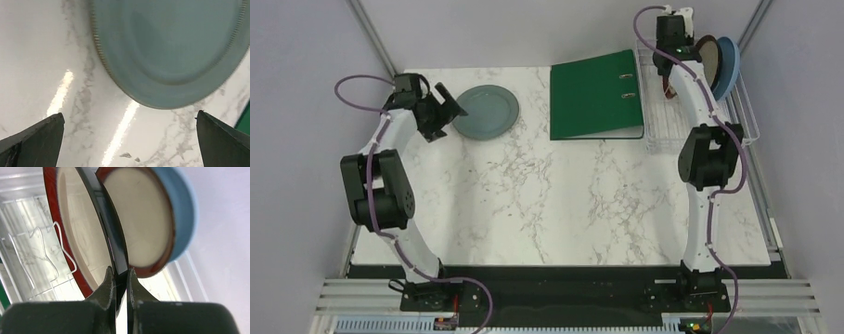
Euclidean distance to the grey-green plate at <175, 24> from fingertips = 14cm
